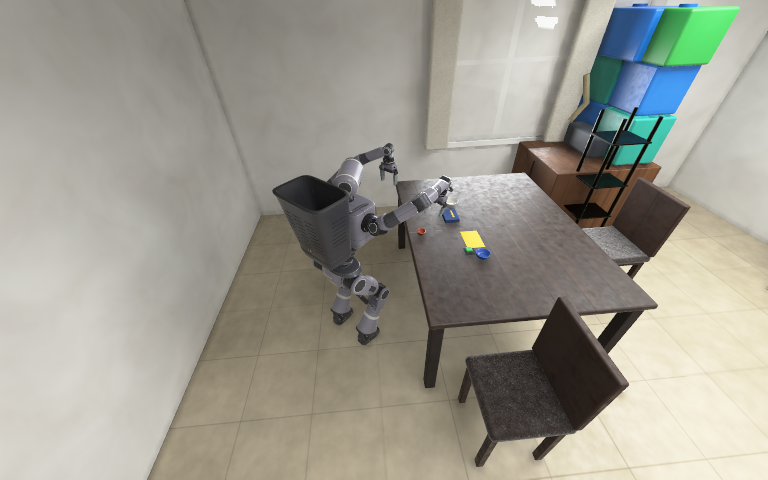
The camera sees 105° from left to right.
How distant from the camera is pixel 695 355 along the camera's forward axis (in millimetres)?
2124

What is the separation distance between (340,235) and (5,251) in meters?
1.27

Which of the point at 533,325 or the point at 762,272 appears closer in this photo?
the point at 533,325

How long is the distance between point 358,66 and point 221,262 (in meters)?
2.23

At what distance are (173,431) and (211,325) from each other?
771mm

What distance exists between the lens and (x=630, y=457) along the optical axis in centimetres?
167.2

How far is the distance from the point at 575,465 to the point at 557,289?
0.99 m

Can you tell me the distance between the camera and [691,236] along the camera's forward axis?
3.14 metres

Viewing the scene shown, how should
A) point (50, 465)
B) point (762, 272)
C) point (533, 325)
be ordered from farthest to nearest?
point (762, 272)
point (533, 325)
point (50, 465)

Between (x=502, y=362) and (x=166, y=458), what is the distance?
2.04m

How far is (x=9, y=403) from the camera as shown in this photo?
1.08 m

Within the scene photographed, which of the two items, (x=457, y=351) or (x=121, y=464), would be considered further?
(x=457, y=351)

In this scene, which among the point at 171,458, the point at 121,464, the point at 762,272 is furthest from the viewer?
the point at 762,272

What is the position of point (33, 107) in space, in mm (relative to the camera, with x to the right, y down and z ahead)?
(-1470, -556, 1233)

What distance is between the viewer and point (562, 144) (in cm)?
321.2

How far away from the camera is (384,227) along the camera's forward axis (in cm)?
156.0

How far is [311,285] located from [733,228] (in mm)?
4573

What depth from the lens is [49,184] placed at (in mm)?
1273

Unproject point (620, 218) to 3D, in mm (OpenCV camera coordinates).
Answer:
(1941, -176, 2413)

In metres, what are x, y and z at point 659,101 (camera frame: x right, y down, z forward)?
(2.292, -1.152, 2.446)

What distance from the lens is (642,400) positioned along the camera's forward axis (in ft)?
6.24

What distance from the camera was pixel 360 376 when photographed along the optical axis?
2.08 meters
